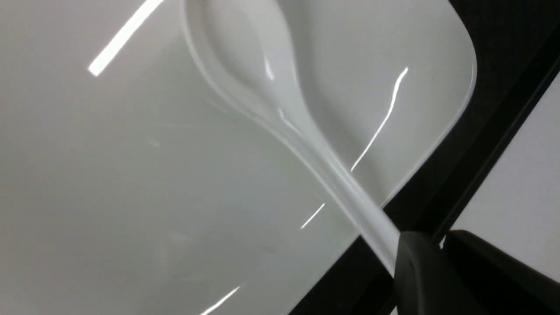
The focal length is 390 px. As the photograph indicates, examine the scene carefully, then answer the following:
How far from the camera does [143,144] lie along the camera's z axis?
0.161m

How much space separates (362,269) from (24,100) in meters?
0.163

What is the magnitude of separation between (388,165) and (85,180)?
0.450ft

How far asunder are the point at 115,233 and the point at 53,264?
2.5cm

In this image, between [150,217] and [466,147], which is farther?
[466,147]

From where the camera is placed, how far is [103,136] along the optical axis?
0.157 meters

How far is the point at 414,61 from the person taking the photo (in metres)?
0.196

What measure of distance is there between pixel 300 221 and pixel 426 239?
81 millimetres

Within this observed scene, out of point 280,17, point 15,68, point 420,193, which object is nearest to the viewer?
point 15,68

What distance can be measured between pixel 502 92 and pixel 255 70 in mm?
138

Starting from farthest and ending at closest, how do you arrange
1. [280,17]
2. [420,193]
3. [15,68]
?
[420,193]
[280,17]
[15,68]

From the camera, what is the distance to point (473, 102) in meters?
0.210

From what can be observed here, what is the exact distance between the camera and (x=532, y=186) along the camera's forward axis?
0.749ft

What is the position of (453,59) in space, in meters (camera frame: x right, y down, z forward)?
(0.088, -0.053, 0.203)

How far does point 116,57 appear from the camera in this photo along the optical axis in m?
0.157

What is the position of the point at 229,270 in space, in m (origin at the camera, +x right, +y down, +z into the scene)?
(-0.023, 0.048, 0.176)

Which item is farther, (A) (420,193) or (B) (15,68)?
(A) (420,193)

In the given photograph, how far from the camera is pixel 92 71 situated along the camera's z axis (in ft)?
0.509

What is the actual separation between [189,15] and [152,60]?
2.4 centimetres

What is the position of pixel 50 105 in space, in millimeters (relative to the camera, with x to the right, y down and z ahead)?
(-88, -22, 151)

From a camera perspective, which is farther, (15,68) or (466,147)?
(466,147)

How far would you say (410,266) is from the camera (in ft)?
0.328

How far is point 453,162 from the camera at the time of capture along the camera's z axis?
0.209 meters
